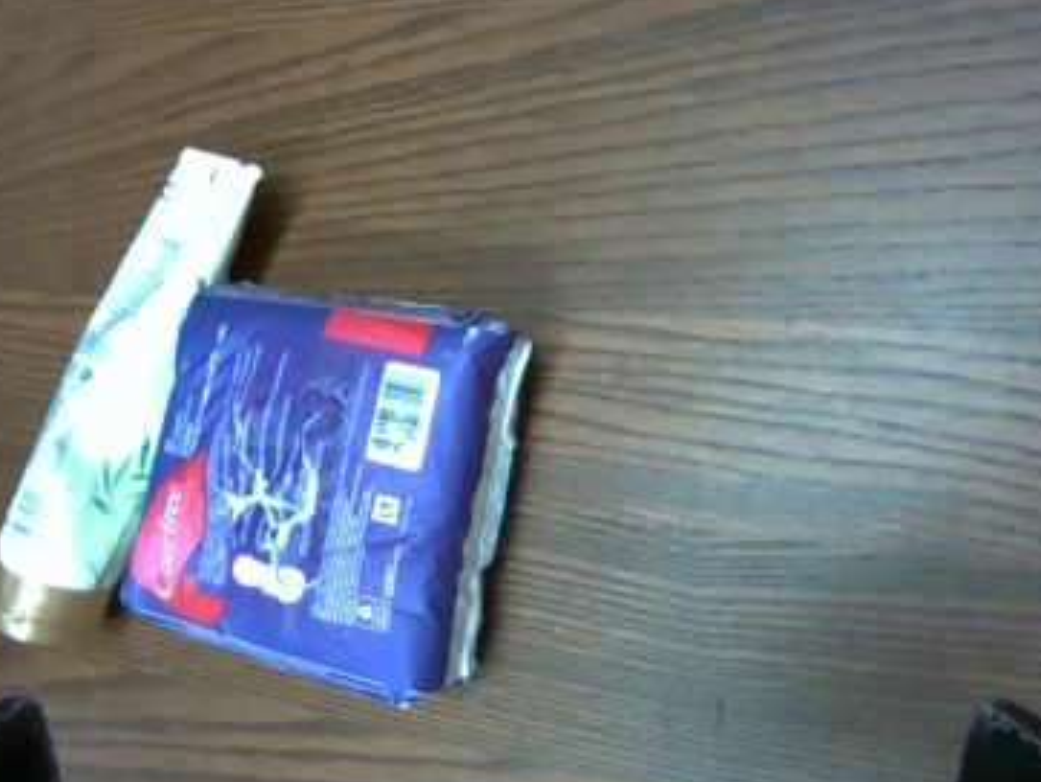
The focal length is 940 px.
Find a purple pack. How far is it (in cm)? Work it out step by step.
Location: (320, 524)
Edges: (290, 668), (359, 301)
Span in pixels = √((359 - 290)² + (668 - 301)²) = 373 px
Physical span ≈ 12.5 cm
Depth = focal length · physical span / span in pixels = 940 · 12.5 / 373 = 31.5 cm
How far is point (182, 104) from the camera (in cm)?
41.9
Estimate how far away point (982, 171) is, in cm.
29.6
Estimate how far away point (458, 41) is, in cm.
36.9
